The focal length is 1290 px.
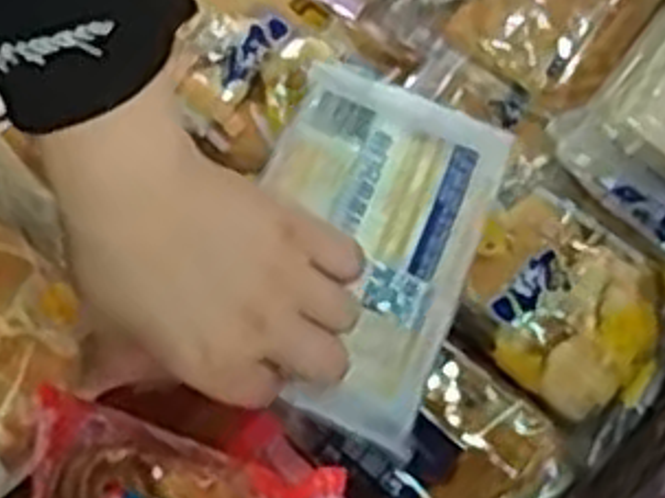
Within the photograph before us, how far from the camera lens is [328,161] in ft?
1.802

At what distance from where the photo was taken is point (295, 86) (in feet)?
1.853

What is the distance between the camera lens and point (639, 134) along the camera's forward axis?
537mm

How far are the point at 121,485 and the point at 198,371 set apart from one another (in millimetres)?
50

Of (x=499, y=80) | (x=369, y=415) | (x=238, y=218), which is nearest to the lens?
(x=238, y=218)

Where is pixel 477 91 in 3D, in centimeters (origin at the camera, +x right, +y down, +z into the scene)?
(6.9, -7.5, 60.8)

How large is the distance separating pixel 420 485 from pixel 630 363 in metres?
0.105

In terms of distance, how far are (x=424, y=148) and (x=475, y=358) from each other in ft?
0.313

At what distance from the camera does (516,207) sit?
567mm

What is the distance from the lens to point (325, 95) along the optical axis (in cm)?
56.3

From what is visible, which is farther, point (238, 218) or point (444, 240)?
point (444, 240)

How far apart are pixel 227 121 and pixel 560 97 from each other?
0.154 m

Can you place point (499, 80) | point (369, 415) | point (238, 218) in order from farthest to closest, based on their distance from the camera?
1. point (499, 80)
2. point (369, 415)
3. point (238, 218)

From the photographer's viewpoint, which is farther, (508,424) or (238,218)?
(508,424)

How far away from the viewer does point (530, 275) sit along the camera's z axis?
0.556 metres

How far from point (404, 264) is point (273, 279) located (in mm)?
87

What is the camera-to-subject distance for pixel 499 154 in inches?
22.04

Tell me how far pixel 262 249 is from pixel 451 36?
18.7 centimetres

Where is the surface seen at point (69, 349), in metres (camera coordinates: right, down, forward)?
(-0.109, 0.042, 0.539)

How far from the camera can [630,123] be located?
0.534 meters

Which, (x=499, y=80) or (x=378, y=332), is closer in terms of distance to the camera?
(x=378, y=332)

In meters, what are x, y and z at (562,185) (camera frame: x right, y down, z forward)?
(0.105, -0.029, 0.583)

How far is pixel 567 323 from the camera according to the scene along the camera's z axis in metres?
0.559
